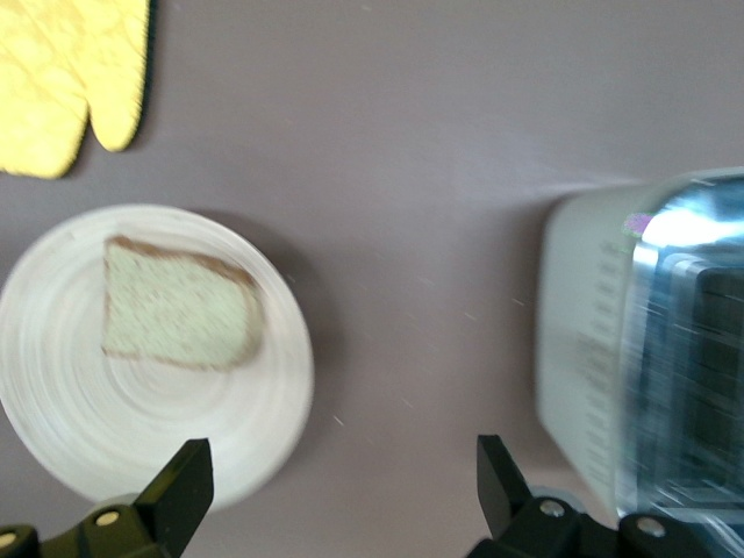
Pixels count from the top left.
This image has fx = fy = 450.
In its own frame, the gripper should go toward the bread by 168 millimeters to the left and 3 millimeters up.
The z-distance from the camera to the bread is 426 millimeters.
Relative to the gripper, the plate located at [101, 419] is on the left.
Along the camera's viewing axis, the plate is 451 millimeters out.
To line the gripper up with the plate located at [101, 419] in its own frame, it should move 263 millimeters to the left and 113 millimeters down.
